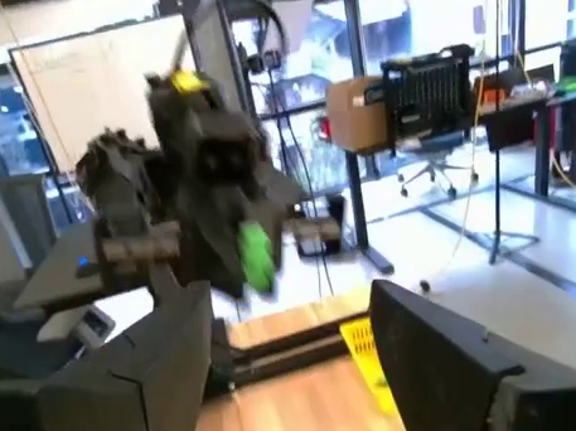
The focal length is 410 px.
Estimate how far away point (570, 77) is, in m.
2.683
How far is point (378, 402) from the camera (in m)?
0.559
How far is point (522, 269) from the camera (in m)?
2.215
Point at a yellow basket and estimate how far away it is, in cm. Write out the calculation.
Location: (356, 329)
Opposite edges: (353, 322), (380, 408)
Apparent size = √((380 − 353)² + (408 − 322)²) = 90 px
Physical size ≈ 13.6 cm
Distance from the camera = focal length × physical size ÷ apparent size = 410 × 13.6 ÷ 90 = 62.0 cm
